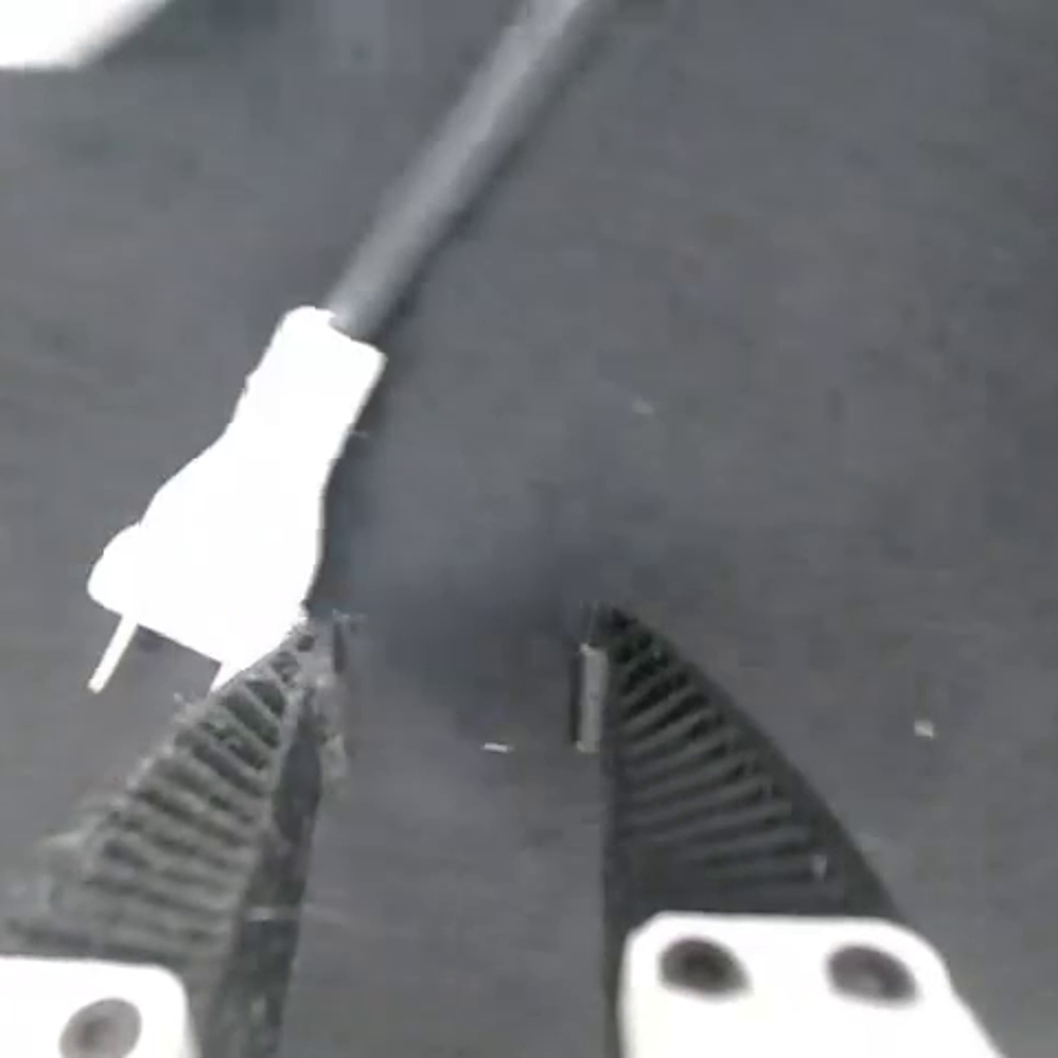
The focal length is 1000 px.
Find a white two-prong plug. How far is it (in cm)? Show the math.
Pixel: (214, 571)
Endpoints: (163, 635), (381, 355)
Size in the image = √((381 − 163)² + (635 − 355)²) = 355 px
True size ≈ 4.5 cm
Depth = focal length × true size / size in the image = 1000 × 4.5 / 355 = 12.7 cm
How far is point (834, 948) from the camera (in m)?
0.08
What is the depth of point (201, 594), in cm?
12.2
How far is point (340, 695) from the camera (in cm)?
12.1
